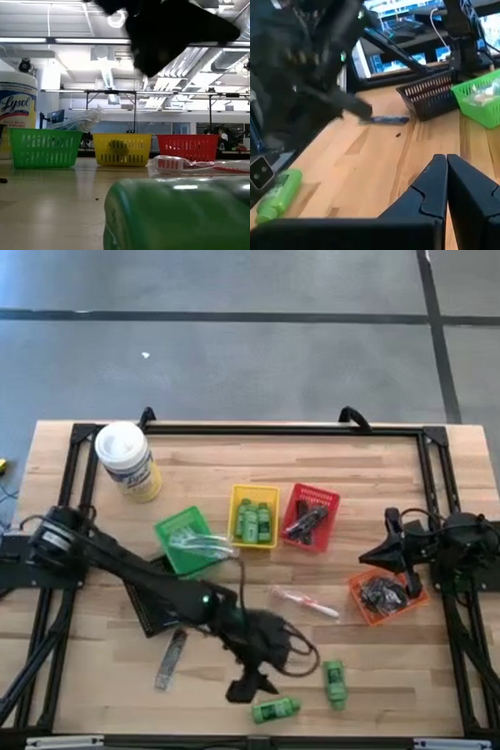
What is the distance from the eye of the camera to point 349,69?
0.79m

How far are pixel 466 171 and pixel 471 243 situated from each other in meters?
0.02

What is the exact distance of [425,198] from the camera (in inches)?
2.60

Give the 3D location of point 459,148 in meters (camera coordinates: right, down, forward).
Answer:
(0.136, 0.039, 0.393)

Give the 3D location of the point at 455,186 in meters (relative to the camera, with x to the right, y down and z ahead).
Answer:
(0.026, 0.020, 0.080)

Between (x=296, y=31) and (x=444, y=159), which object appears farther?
(x=296, y=31)

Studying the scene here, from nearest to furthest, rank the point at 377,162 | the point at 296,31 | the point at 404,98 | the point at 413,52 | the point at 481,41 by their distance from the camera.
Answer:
1. the point at 296,31
2. the point at 377,162
3. the point at 404,98
4. the point at 481,41
5. the point at 413,52

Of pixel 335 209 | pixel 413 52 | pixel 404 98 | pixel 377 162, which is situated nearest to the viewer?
pixel 335 209

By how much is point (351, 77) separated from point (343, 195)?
0.48m

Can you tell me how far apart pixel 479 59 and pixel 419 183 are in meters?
0.68

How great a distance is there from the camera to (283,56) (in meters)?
0.28

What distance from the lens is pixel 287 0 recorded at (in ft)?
0.96

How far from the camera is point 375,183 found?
15.22 inches

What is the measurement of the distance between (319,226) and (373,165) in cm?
39.8

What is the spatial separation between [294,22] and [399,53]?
48.9cm

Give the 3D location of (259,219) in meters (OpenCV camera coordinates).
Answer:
(-0.148, 0.123, 0.371)

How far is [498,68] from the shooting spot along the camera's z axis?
26.29 inches

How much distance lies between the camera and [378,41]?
0.74 meters

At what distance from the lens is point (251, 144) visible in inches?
111.70

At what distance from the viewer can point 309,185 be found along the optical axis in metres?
0.43

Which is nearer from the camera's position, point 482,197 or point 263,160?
point 482,197

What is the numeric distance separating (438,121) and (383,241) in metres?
0.47

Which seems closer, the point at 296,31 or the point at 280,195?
the point at 296,31
